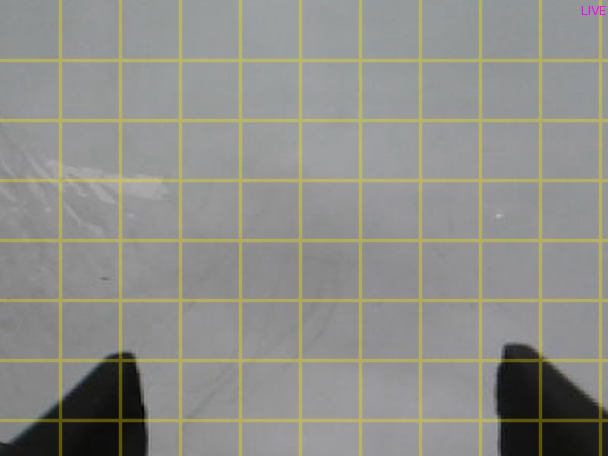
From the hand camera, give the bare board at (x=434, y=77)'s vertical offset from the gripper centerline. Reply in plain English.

Estimate: 27 millimeters up.

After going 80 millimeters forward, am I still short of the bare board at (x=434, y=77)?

yes

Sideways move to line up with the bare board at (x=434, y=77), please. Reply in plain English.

Probably 36 millimeters to the right.

